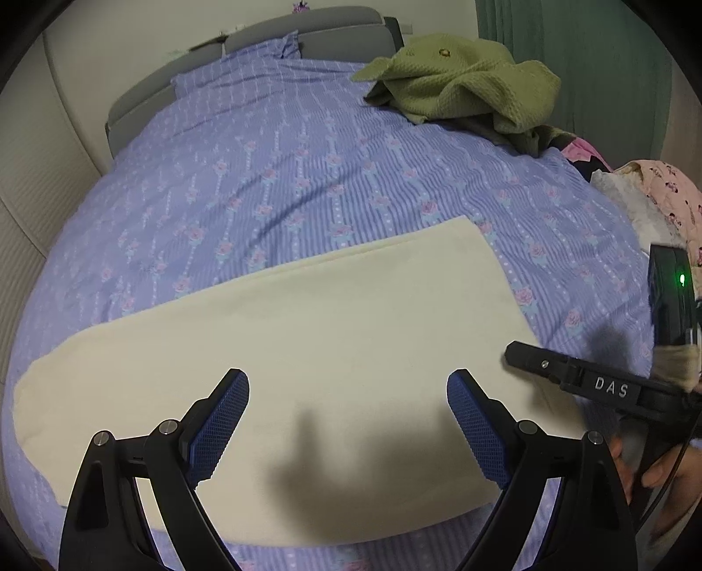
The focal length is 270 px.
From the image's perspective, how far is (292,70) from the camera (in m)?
0.782

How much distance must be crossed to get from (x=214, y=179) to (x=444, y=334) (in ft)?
1.420

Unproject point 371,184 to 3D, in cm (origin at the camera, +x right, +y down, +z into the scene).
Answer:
(3.0, -14.5, 32.0)

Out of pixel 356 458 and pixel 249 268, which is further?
pixel 249 268

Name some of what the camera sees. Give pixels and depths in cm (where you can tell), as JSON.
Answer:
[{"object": "purple striped floral cover", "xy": [308, 176], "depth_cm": 35.0}, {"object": "green knit garment", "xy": [456, 84], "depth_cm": 30.6}, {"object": "grey headboard", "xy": [308, 26]}]

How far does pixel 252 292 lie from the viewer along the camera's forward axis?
0.251 metres

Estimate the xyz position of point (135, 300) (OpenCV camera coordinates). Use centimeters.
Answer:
(-28.0, 0.2, 27.6)

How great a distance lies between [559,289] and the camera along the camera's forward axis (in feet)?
0.680

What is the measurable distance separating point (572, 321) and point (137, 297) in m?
0.498

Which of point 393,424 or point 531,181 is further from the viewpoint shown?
point 531,181

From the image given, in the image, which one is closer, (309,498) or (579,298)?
(309,498)

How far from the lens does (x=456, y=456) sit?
0.154 metres

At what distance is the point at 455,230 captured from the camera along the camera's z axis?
9.97 inches

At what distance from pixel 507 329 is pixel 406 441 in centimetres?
12.2

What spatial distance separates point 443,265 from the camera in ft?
0.768

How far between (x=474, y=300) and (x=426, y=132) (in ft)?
1.133

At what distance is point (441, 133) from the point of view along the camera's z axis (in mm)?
389

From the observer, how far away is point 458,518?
130mm
